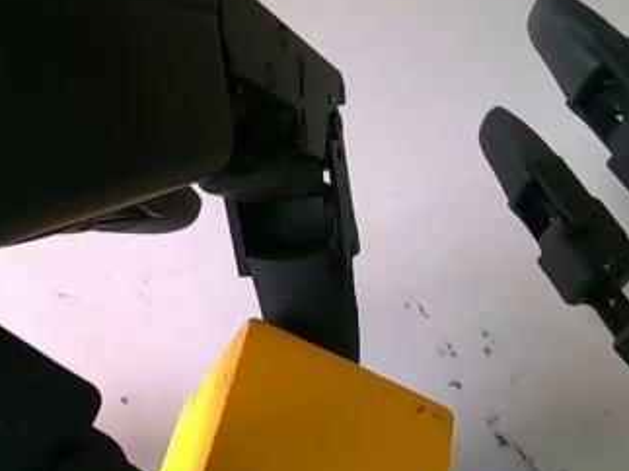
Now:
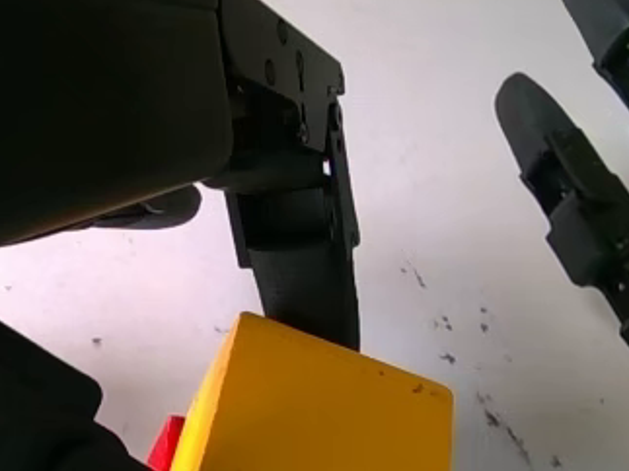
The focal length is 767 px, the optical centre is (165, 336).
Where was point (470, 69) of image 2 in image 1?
[453, 97]
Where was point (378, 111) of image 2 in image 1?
[369, 149]
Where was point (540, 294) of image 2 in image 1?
[538, 314]
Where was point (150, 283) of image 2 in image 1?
[169, 338]
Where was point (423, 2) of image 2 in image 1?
[403, 36]
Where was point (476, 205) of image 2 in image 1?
[470, 232]
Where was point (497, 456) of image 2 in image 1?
out of view
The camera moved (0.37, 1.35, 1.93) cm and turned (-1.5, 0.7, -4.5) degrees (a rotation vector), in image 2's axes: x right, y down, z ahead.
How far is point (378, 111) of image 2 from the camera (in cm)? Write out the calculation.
In image 1: (369, 149)
Lens distortion: small
With the camera's turn undone = (369, 149) rotated by (1.5, -0.7, 4.5) degrees = (375, 145)
Disparity in y = 145 − 111 = 34 px
Pixels from centre = 145 − 336 = -191 px
Depth = (focal length × move down − pixels from centre × move ahead) / disparity = (767 × 1.35 − (-191) × 1.93) / 34 = (1035.45 − (-368.63)) / 34 = 1404.08 / 34 = 41.3 cm
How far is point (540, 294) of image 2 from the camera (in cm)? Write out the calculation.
In image 1: (538, 314)
Lens distortion: small
With the camera's turn undone = (538, 314) rotated by (1.5, -0.7, 4.5) degrees = (528, 323)
Disparity in y = 323 − 294 = 29 px
Pixels from centre = 323 − 336 = -13 px
Depth = (focal length × move down − pixels from centre × move ahead) / disparity = (767 × 1.35 − (-13) × 1.93) / 29 = (1035.45 − (-25.09)) / 29 = 1060.54 / 29 = 36.6 cm
